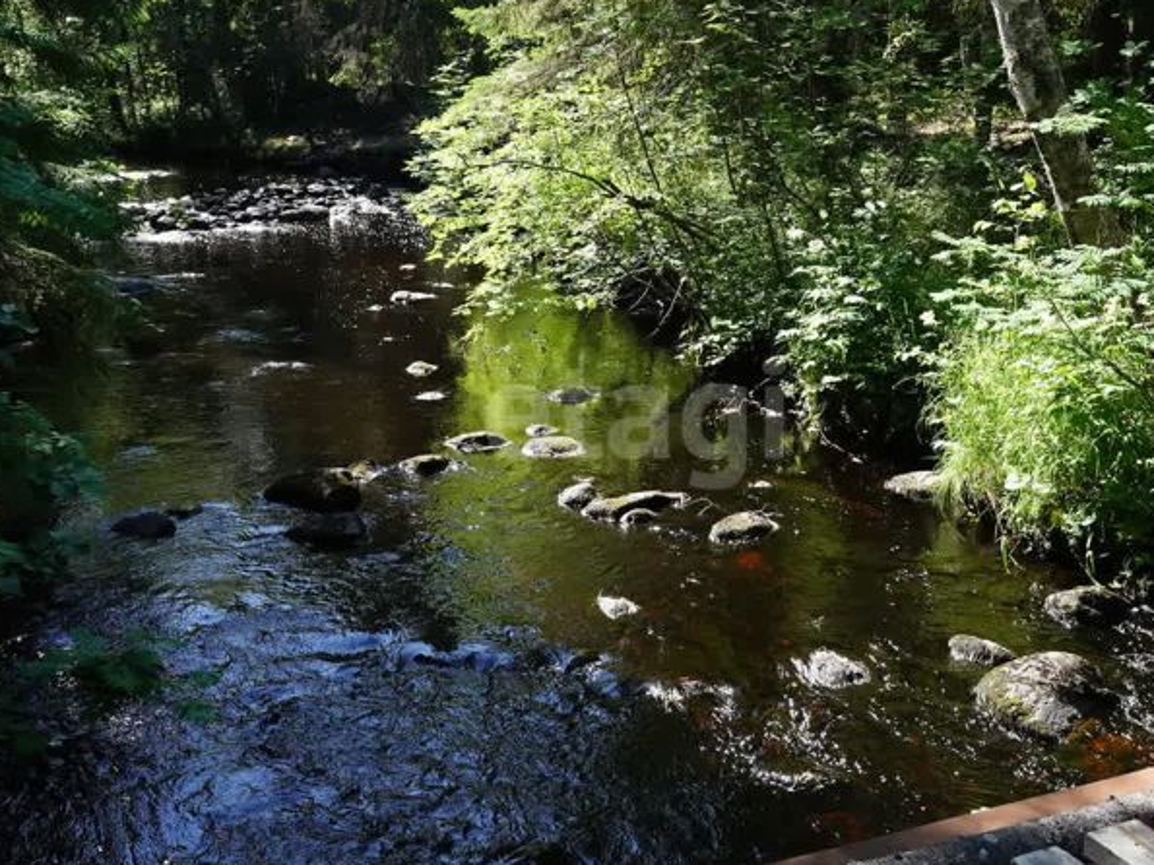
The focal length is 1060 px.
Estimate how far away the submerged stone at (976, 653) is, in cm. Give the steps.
Endpoints: (947, 643), (1015, 658)
Actual span ≈ 38.0 cm
Apparent span = √((1015 - 947)² + (658 - 643)²) = 70 px
Depth = focal length × actual span / apparent span = 1060 × 38.0 / 70 = 575.4 cm
